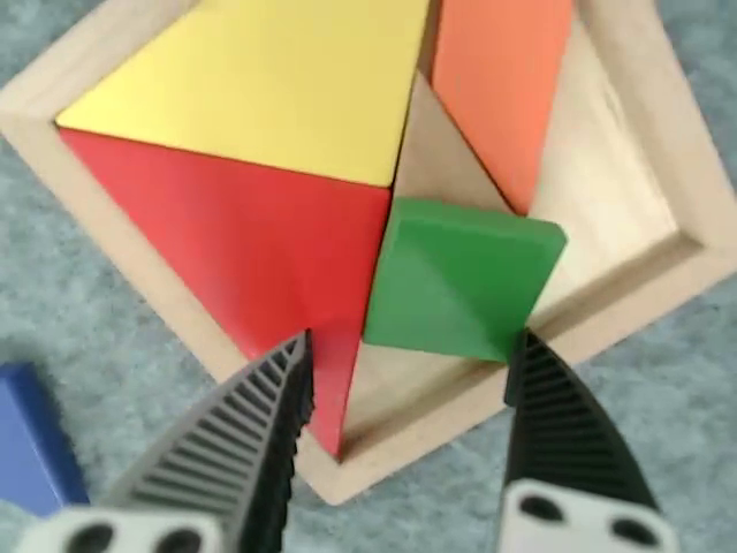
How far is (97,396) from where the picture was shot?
13.4cm

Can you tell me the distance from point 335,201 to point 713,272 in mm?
90

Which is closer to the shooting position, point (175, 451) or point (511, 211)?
point (175, 451)

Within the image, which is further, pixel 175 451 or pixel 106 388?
pixel 106 388

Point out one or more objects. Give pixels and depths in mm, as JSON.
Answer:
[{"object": "tray", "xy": [622, 297], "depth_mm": 125}, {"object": "green square", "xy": [461, 278], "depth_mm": 111}, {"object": "yellow triangle", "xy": [266, 93], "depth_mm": 105}, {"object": "red triangle", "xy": [232, 242], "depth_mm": 114}]

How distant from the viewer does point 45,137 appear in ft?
0.350

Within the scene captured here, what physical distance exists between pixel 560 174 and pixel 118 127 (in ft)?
0.315

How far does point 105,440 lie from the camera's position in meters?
0.138

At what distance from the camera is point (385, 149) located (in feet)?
0.355

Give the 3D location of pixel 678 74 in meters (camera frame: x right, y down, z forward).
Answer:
(0.065, -0.042, 0.108)

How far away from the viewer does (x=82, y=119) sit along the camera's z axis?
0.346 feet

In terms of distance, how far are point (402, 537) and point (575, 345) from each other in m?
0.075

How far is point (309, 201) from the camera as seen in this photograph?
111 mm

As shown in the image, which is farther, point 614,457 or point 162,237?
point 162,237

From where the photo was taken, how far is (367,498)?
147mm

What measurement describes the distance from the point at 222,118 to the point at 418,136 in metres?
0.040

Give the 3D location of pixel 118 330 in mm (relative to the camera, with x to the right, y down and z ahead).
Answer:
(-61, 13, 129)

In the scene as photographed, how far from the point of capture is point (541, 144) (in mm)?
110
